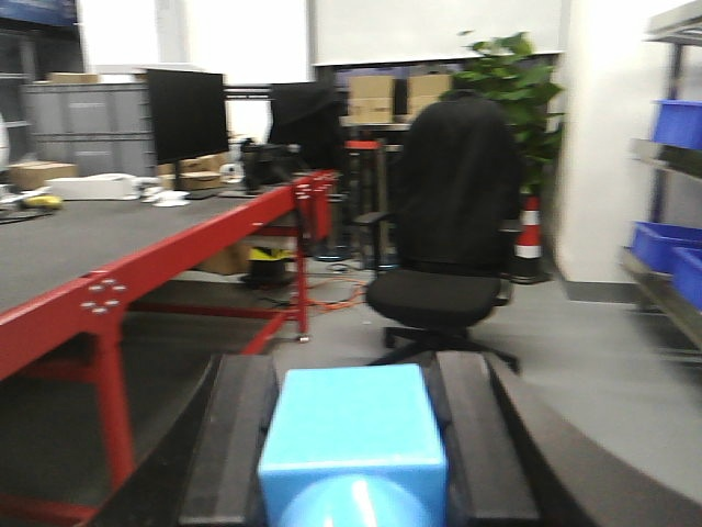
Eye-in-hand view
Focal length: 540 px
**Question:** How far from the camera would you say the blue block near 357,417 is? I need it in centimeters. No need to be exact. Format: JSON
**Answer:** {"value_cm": 9}

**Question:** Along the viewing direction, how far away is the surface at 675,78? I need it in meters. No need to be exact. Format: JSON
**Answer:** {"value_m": 2.37}

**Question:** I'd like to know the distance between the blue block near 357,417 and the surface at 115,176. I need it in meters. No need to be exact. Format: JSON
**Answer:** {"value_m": 2.37}

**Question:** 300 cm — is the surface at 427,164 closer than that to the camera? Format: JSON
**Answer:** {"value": true}

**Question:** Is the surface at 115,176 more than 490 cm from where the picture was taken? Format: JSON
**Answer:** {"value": false}

